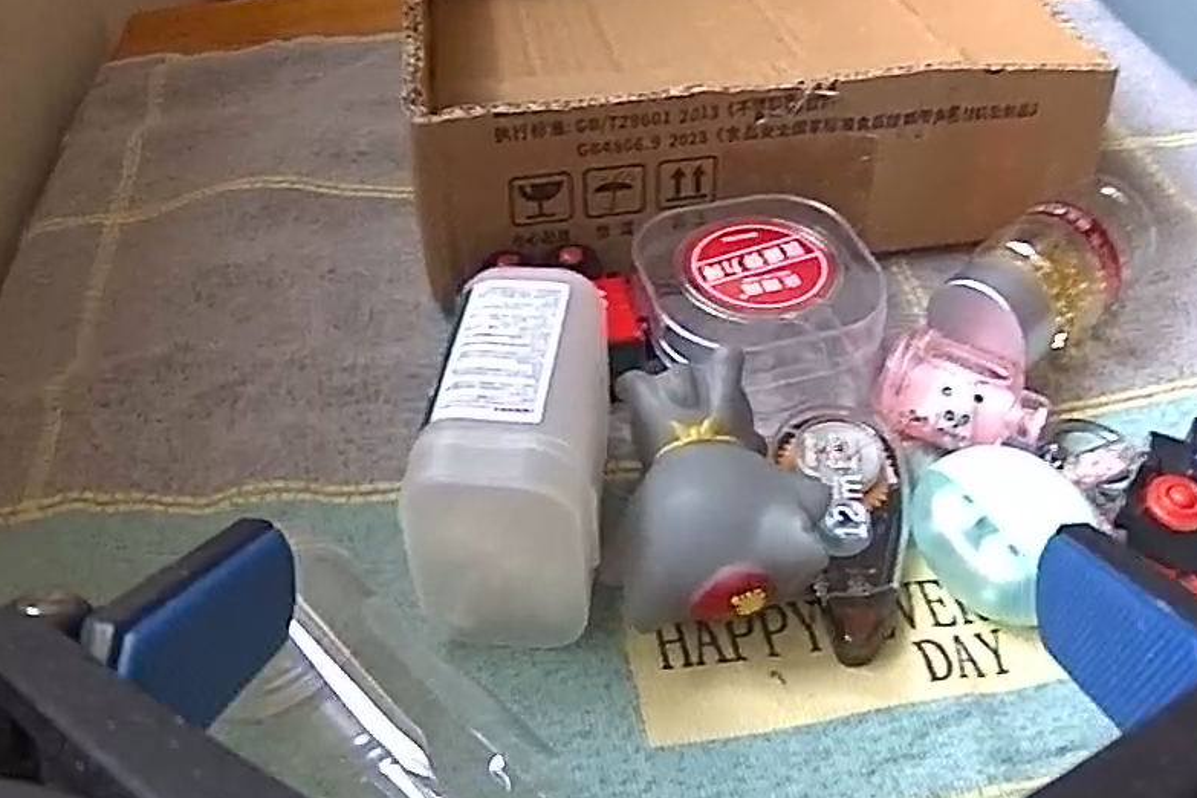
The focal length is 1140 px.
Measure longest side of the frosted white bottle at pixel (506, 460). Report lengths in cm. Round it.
10 cm end to end.
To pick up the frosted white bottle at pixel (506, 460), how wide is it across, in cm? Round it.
4 cm, roughly.
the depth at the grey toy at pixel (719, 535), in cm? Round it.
27 cm, roughly.
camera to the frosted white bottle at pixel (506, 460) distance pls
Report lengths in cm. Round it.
25 cm, roughly.
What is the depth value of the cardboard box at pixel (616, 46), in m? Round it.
Estimated at 0.52 m.
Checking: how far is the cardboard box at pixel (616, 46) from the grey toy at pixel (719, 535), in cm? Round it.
The distance is about 30 cm.
